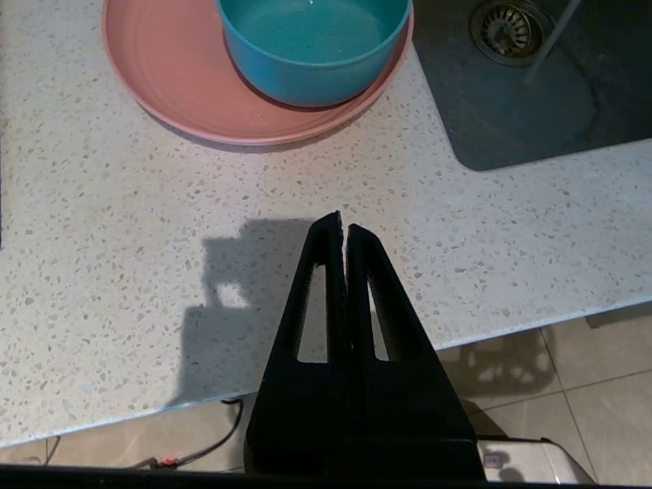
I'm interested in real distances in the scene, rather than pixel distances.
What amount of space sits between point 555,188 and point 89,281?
29.2 cm

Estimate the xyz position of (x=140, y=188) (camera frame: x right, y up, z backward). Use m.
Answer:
(-0.117, 0.035, -0.271)

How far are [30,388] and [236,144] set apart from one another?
182 mm

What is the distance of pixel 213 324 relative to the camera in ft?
0.822

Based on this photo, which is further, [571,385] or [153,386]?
[571,385]

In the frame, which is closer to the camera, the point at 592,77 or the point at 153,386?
the point at 153,386

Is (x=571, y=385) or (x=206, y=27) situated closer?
(x=206, y=27)

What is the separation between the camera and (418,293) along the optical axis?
0.262 metres

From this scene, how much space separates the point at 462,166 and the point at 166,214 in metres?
0.190

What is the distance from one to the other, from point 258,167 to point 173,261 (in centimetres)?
7.9

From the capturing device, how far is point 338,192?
0.913 feet

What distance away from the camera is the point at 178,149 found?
281 mm

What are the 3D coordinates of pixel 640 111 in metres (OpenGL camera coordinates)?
(0.212, 0.090, -0.310)

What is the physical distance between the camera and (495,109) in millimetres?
303

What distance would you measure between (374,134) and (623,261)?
0.559 ft

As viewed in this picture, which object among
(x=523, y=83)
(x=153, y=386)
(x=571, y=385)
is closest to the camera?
(x=153, y=386)

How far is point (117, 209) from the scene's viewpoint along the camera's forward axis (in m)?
0.266

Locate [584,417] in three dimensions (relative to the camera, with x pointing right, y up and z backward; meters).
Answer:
(0.592, -0.397, -1.034)

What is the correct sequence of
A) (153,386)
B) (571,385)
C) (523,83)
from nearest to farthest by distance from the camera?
(153,386) → (523,83) → (571,385)

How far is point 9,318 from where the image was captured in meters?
0.242

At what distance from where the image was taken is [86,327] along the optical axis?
24.5cm

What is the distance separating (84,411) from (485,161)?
0.282 metres

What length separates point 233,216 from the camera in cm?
27.0
